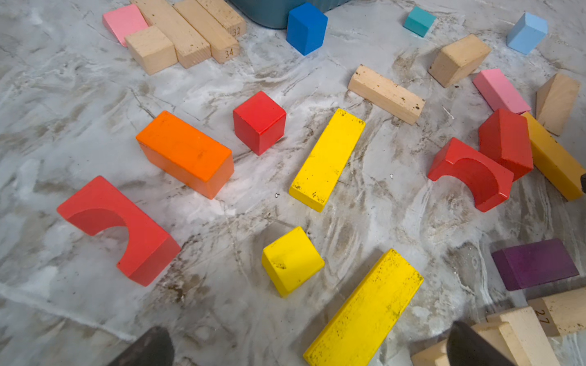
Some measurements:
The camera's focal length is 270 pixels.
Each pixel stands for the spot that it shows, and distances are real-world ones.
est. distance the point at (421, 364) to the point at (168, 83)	0.277 meters
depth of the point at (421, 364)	0.166 meters
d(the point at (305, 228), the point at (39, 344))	0.160 meters
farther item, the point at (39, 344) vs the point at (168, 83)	the point at (168, 83)
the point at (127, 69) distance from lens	0.248 meters
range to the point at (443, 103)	0.282 meters
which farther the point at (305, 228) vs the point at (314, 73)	the point at (314, 73)
